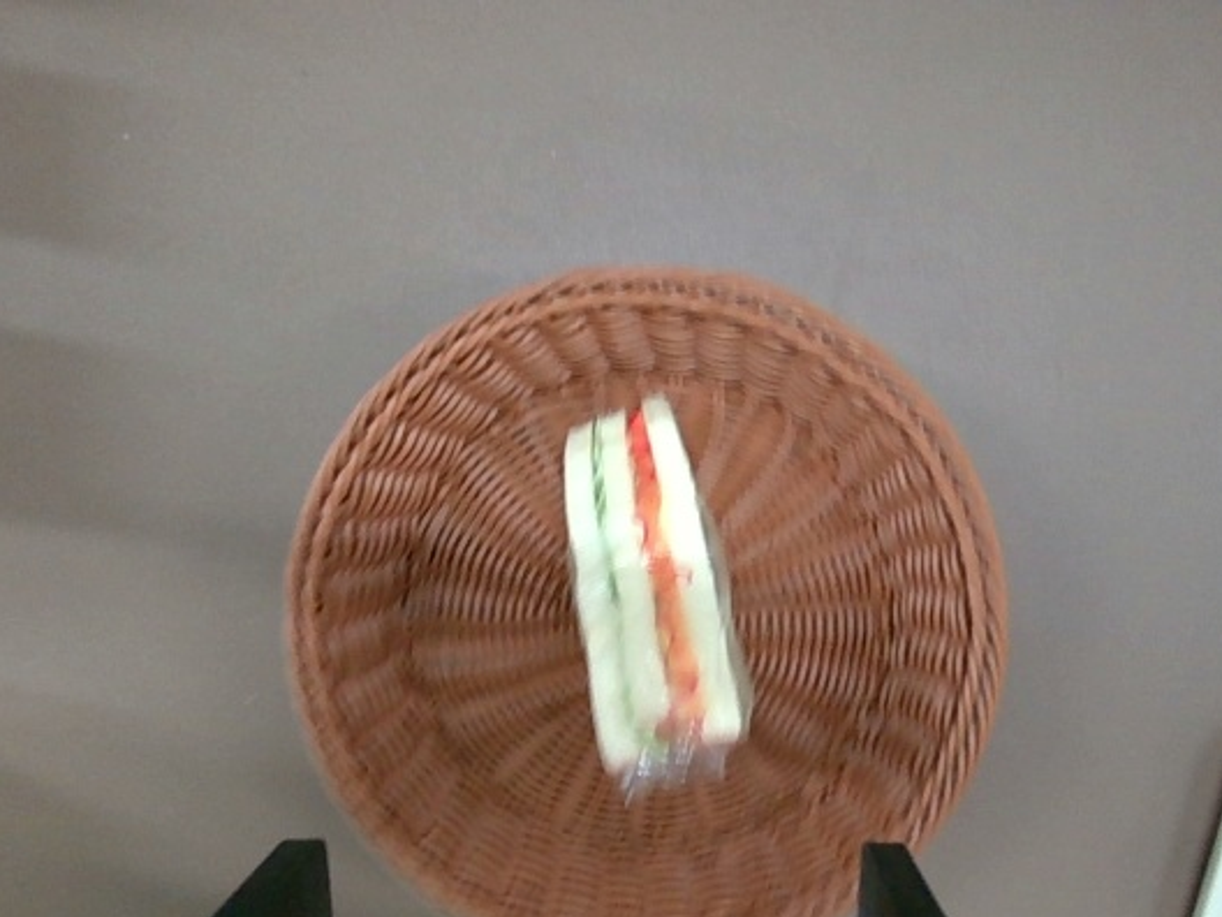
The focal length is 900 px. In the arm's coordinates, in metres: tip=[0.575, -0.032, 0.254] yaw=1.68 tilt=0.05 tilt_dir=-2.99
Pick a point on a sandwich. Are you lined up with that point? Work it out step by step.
Sandwich: at (656, 598)
Going straight down, the gripper lands at: (630, 679)
Error right in the picture ≈ 0.009 m
Error up in the picture ≈ 0.024 m
Picture right, in the arm's axes = (cos(yaw), sin(yaw)) = (cos(1.68), sin(1.68)) = (-0.109, 0.994)
Picture up, in the arm's axes = (-sin(yaw), cos(yaw)) = (-0.994, -0.109)
Move = error right × picture right + error up × picture up = 0.009 × (-0.109, 0.994) + 0.024 × (-0.994, -0.109) = (-0.025, 0.006) m
Target = tip + move = (0.575, -0.032) + (-0.025, 0.006) = (0.550, -0.026) m
Distance to move = √((-0.025)² + 0.006²) = 0.026 m
Lined up (within 0.02 m)? 0.026 ≥ 0.02, so no
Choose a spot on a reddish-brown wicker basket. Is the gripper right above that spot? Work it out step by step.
Reddish-brown wicker basket: at (436, 651)
Going straight down, the gripper lands at: (630, 679)
Error right in the picture ≈ -0.092 m
Error up in the picture ≈ -0.014 m, after correcting for the viewing angle (in raw pixels, the point is above the landing spot)
Picture right, in the arm's axes = (cos(yaw), sin(yaw)) = (cos(1.68), sin(1.68)) = (-0.109, 0.994)
Picture up, in the arm's axes = (-sin(yaw), cos(yaw)) = (-0.994, -0.109)
Move = error right × picture right + error up × picture up = -0.092 × (-0.109, 0.994) + (-0.014) × (-0.994, -0.109) = (0.024, -0.090) m
Target = tip + move = (0.575, -0.032) + (0.024, -0.090) = (0.599, -0.122) m
Distance to move = √(0.024² + (-0.090)²) = 0.093 m
Lined up (within 0.02 m)? 0.093 ≥ 0.02, so no
